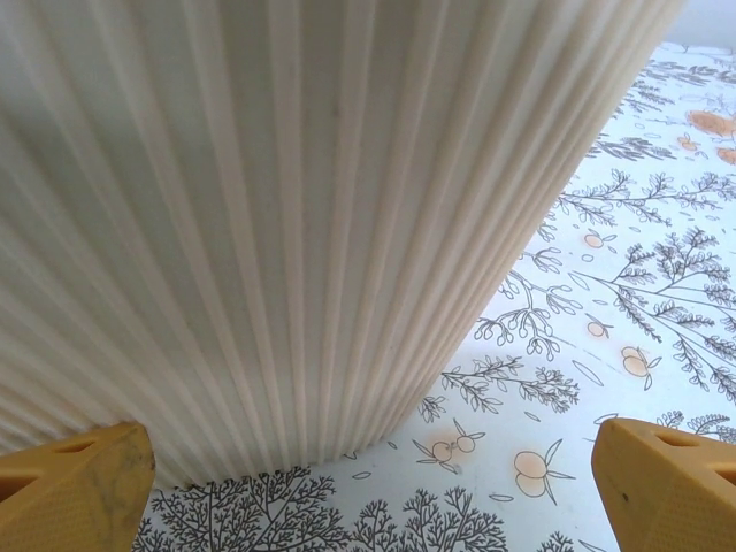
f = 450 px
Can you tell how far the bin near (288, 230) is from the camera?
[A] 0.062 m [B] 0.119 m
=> A
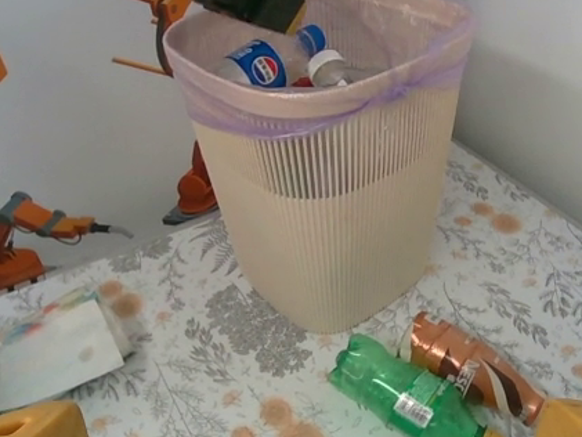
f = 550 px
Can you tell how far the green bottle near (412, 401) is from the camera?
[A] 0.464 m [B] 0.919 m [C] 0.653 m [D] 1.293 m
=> A
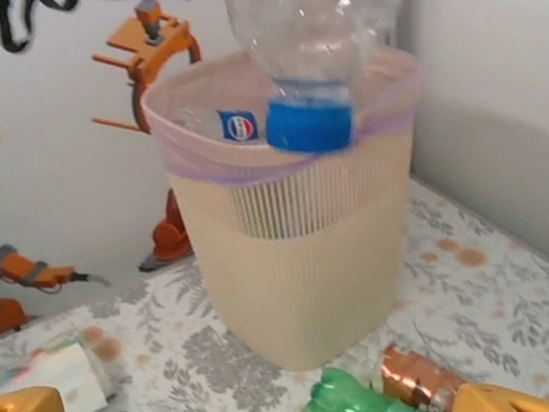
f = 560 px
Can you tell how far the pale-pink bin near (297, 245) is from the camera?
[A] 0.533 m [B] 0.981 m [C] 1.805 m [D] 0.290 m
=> A
